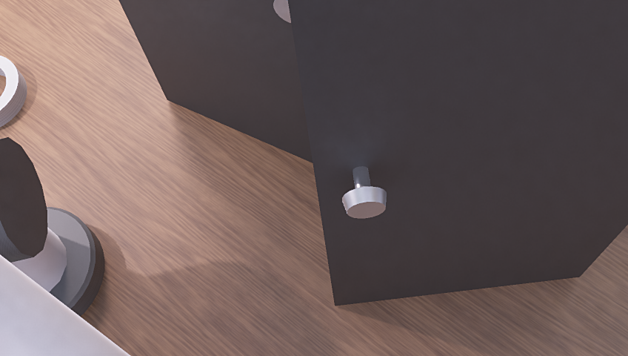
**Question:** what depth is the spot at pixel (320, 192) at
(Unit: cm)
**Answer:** Its depth is about 42.6 centimetres.

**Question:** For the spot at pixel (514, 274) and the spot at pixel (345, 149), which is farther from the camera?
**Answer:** The spot at pixel (514, 274) is further.

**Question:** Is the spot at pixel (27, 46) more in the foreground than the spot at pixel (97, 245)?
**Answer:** no

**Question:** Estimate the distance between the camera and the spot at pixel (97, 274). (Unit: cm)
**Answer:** I'd say 68.0 centimetres.

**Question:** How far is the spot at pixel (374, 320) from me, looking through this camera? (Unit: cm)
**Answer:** Its depth is about 65.6 centimetres.

